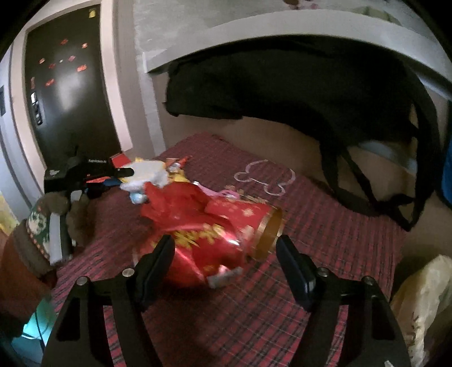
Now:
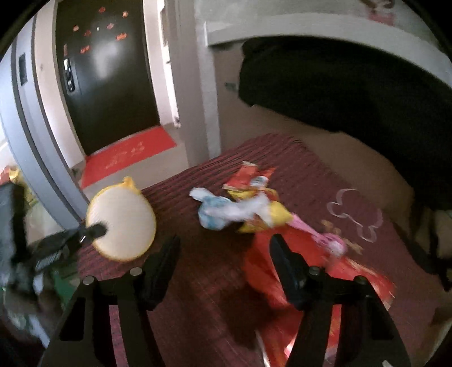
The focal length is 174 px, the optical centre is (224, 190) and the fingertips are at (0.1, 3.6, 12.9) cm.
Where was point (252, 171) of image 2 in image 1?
[171, 162]
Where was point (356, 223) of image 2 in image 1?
[261, 183]
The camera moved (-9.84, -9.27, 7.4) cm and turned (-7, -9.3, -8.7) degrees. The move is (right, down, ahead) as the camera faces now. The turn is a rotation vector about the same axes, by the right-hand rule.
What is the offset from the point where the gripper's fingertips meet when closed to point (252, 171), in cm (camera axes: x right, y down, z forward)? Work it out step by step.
Match in image 1: (171, 162)
Lens distortion: too large to triangulate
Estimated depth ~ 32.4 cm
Right of the camera ~ 5.3 cm
Down from the camera ~ -3.7 cm
Offset = (right, down, depth) - fingertips = (5.3, -3.7, 32.4) - (0.1, 3.6, 12.9) = (5.2, -7.3, 19.5) cm
Between the fingers? no
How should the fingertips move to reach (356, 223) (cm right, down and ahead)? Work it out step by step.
Match in image 1: (261, 183)
Lens distortion: too large to triangulate
Estimated depth ~ 23.3 cm
Right of the camera ~ 22.6 cm
Down from the camera ~ 5.6 cm
Offset = (right, down, depth) - fingertips = (22.6, 5.6, 23.3) - (0.1, 3.6, 12.9) = (22.5, 2.0, 10.4) cm
Between the fingers? no
